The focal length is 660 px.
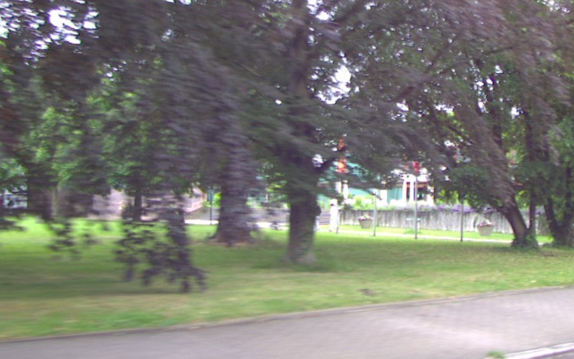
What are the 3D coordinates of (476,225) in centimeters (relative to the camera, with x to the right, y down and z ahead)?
(1331, 311, 4610)

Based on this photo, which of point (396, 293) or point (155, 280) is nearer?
point (396, 293)

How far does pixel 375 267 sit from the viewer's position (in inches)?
598

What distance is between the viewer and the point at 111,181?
890 cm

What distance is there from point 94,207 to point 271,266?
19.5ft

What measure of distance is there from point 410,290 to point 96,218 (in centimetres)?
527

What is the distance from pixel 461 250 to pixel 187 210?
14676mm

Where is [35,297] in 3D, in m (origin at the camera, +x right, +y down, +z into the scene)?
(-3.31, 1.51, 8.82)

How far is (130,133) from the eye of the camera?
30.4 feet

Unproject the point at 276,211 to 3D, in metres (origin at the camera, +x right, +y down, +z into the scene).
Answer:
(-0.14, 0.48, 10.05)

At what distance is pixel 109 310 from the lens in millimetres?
8397

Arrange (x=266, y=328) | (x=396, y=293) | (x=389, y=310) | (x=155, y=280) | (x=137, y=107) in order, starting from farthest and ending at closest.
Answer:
(x=155, y=280) > (x=396, y=293) > (x=389, y=310) > (x=137, y=107) > (x=266, y=328)

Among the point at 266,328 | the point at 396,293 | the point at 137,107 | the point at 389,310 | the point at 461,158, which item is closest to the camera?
the point at 266,328

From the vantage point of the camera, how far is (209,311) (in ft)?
28.2

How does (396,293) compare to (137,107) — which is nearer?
(137,107)

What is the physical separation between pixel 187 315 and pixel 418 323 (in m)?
3.06

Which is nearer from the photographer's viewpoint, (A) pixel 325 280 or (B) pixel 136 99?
(B) pixel 136 99

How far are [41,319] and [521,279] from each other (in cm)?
932

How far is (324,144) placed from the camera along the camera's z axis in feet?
46.9

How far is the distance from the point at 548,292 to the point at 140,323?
26.6 ft

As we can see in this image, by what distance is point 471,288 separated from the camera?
11.8m

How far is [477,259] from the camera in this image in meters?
18.7

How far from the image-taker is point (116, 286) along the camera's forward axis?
408 inches
